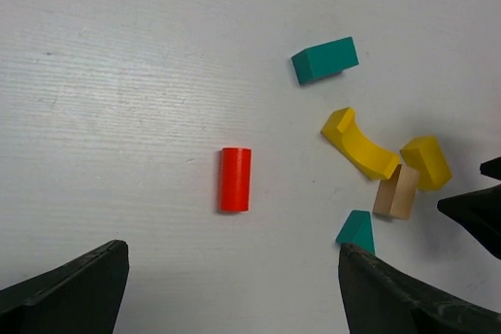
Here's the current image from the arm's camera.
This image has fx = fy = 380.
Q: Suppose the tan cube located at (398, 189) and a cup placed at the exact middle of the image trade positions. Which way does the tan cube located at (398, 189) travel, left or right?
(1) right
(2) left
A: (2) left
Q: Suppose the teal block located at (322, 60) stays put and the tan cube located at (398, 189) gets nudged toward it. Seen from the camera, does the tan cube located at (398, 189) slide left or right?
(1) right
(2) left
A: (2) left
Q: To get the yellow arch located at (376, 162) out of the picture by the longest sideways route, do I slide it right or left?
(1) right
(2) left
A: (2) left
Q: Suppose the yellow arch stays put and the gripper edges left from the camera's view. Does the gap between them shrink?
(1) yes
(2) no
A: (2) no
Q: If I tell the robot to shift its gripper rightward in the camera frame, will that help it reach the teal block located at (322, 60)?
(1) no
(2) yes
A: (2) yes
